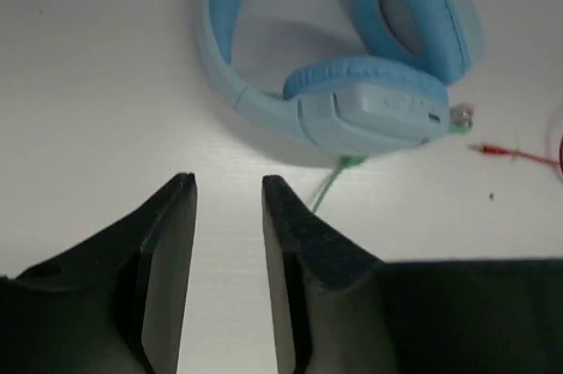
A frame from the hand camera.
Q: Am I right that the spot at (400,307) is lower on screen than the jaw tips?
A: Yes.
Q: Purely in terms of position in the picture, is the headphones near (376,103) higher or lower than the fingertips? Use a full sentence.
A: The headphones near (376,103) is higher in the picture.
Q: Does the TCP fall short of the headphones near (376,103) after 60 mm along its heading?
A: yes
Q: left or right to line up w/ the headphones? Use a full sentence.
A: Aligning the TCP with the headphones requires a shift to the right.
